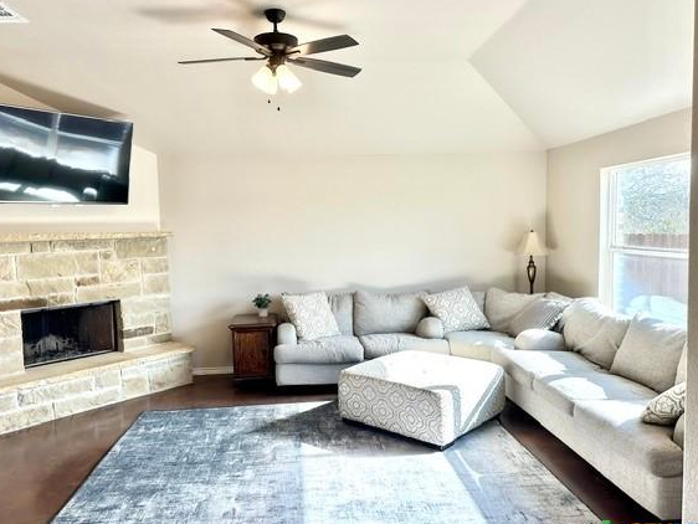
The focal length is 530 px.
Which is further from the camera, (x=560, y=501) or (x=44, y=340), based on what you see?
(x=44, y=340)

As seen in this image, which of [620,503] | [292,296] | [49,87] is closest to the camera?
[620,503]

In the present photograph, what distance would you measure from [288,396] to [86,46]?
3167 mm

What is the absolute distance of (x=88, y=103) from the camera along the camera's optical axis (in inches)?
180

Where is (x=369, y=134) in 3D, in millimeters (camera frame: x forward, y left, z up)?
(5332, -206, 1281)

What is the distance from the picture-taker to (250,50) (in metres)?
3.89

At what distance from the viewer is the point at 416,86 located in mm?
4616

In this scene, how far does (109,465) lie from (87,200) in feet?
7.57

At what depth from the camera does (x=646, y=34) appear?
10.3 ft

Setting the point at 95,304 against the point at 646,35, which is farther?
the point at 95,304

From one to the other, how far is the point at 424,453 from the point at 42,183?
3580mm

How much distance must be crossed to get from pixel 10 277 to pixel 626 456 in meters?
4.55

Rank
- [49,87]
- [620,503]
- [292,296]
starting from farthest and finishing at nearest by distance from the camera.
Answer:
[292,296], [49,87], [620,503]

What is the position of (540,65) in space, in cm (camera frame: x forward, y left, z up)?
(397, -143, 147)

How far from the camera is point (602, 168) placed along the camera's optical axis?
4732 mm

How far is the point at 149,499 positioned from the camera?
9.49 ft

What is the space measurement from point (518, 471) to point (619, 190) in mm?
2733

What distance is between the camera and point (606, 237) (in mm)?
4729

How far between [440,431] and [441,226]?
9.35ft

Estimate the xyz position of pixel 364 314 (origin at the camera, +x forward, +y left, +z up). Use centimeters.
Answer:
(534, -16, -54)

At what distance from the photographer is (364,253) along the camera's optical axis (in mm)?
5746

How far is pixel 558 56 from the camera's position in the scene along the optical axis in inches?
148
